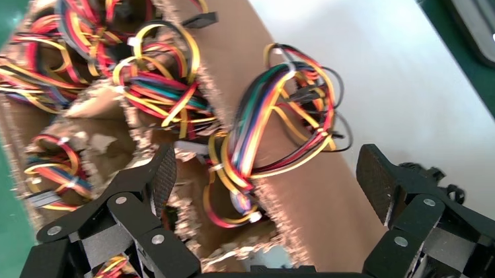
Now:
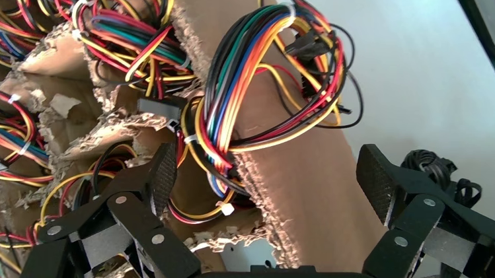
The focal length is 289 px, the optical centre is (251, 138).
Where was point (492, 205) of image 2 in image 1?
[481, 207]
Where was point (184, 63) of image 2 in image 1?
[207, 108]
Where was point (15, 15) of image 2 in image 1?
[60, 70]
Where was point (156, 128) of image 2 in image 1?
[185, 159]
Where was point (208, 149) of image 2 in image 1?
[234, 175]
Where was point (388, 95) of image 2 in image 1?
[380, 113]
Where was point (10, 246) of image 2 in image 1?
hidden
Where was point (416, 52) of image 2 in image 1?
[401, 74]
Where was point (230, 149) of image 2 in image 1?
[249, 176]
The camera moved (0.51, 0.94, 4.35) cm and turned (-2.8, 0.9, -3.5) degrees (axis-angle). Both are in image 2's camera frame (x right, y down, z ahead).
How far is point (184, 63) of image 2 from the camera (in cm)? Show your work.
In image 1: (207, 108)
Lens distortion: small
Without the rotation = (207, 108) rotated by (2.8, -0.9, 3.5) degrees = (204, 91)
Shift in y = 91 - 63 = 28 px
Pixels from centre = 91 - 138 = -47 px
Depth = (focal length * move down - pixels from centre * move ahead) / shift = (289 * 0.94 - (-47) * 4.35) / 28 = (271.66 - (-204.45)) / 28 = 476.11 / 28 = 17.0 cm
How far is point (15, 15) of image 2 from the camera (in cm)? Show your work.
In image 1: (60, 70)
Lens distortion: small
Without the rotation = (60, 70) rotated by (2.8, -0.9, 3.5) degrees = (56, 42)
Shift in x = 56 - 15 = 41 px
Pixels from centre = 56 - 251 = -195 px
Depth = (focal length * move right - pixels from centre * move ahead) / shift = (289 * 0.51 - (-195) * 4.35) / 41 = (147.39 - (-848.25)) / 41 = 995.64 / 41 = 24.3 cm
